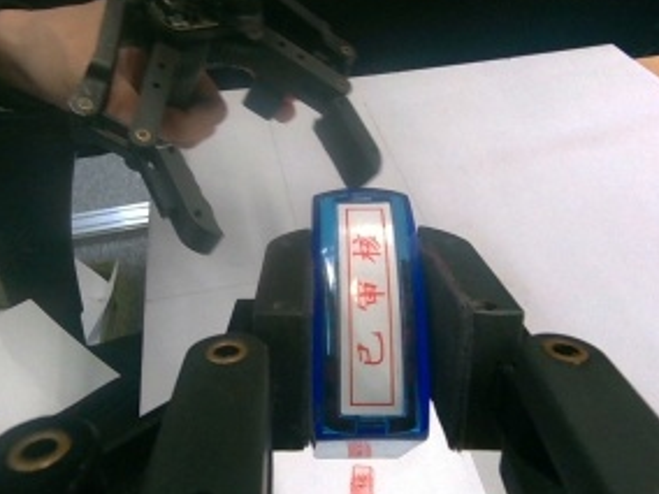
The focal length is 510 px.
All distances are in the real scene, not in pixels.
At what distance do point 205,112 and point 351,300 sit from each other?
16.9 cm

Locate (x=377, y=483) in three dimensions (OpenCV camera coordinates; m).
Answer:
(0.023, 0.114, 0.244)

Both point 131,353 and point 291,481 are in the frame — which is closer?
point 291,481

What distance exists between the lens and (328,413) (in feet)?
0.279

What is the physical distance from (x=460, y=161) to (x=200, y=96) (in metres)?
0.253

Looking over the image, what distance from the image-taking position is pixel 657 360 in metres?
0.288

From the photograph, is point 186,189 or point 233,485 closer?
point 233,485

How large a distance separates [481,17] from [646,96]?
0.920 ft

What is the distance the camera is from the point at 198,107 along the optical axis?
228 mm

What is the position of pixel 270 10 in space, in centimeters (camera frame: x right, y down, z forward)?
(-2.8, -11.0, 23.3)

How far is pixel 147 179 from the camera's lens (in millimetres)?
188

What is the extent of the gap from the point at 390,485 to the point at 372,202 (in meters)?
0.190

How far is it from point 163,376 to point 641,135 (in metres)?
0.429

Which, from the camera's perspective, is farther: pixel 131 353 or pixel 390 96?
pixel 390 96

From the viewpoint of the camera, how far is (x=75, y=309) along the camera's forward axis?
1.669 feet

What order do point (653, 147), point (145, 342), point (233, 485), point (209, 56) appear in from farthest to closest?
point (653, 147)
point (145, 342)
point (209, 56)
point (233, 485)

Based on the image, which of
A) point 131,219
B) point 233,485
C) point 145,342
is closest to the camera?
point 233,485

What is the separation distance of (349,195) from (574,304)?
0.865ft

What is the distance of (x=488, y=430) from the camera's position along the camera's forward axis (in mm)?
80

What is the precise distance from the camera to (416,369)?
0.087m

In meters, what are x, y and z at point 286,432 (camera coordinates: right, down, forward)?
(-0.007, 0.029, 0.079)

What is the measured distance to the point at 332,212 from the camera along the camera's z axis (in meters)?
0.100

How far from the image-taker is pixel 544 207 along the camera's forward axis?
377 millimetres
